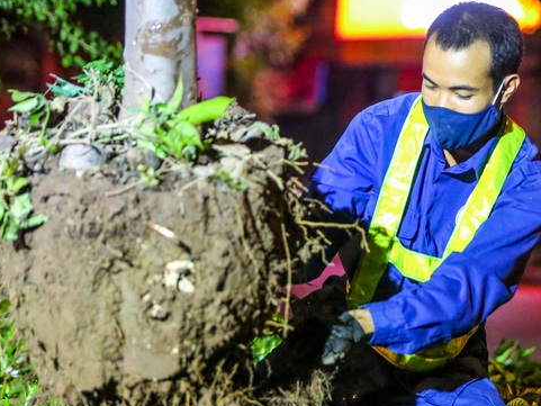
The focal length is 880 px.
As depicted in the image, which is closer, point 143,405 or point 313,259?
point 143,405

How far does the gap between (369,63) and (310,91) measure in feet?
19.2

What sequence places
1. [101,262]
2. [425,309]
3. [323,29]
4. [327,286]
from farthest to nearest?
[323,29], [327,286], [425,309], [101,262]

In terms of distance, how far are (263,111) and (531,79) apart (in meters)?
6.16

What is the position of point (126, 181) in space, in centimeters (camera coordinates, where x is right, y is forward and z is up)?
(-38, 233, 6)

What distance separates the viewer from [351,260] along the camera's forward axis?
10.6ft

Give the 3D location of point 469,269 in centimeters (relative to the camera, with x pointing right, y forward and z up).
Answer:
(64, 283, -21)

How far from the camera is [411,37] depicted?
49.4 feet

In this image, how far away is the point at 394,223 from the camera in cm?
310

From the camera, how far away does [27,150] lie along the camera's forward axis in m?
2.47

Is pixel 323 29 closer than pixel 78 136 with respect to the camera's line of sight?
No

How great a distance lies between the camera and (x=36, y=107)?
2618mm

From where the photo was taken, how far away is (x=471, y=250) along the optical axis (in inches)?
115

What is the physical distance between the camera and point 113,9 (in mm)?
6316

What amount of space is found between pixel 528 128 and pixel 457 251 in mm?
15405

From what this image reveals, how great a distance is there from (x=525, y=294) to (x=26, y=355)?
10162mm

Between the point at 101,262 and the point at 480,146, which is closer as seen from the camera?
the point at 101,262

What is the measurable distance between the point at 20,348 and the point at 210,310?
0.96m

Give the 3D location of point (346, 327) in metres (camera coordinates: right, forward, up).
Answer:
(0.23, 2.64, -0.38)

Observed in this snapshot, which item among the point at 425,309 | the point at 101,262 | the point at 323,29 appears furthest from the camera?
the point at 323,29

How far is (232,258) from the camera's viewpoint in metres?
2.32

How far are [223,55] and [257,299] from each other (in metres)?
12.9

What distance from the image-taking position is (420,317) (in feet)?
8.92
